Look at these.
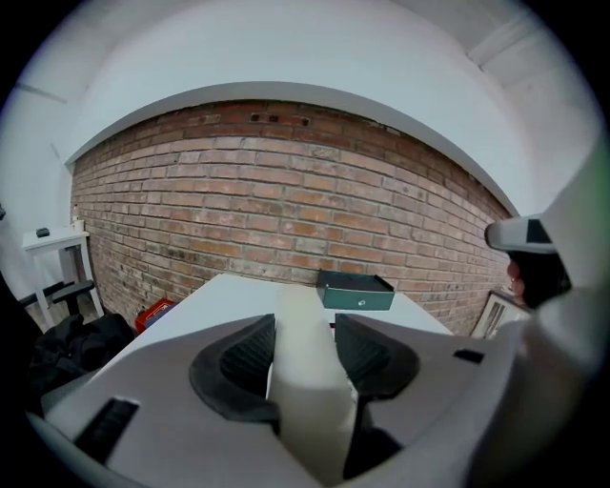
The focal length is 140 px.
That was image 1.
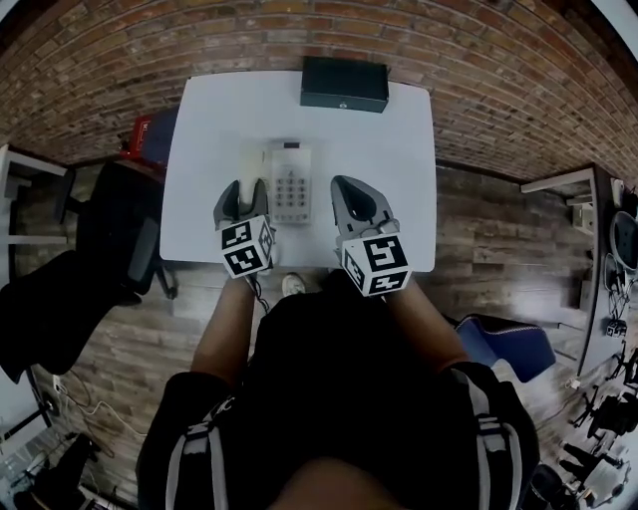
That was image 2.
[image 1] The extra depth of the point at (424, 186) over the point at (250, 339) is 45 cm.
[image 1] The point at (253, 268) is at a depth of 53 cm.
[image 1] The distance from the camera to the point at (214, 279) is 47 cm.
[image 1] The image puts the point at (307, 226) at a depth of 51 cm.
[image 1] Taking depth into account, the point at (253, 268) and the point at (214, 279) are 15 cm apart.
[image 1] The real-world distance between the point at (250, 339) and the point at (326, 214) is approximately 48 cm.
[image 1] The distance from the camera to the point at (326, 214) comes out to 51 cm.
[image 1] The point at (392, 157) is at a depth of 48 cm.
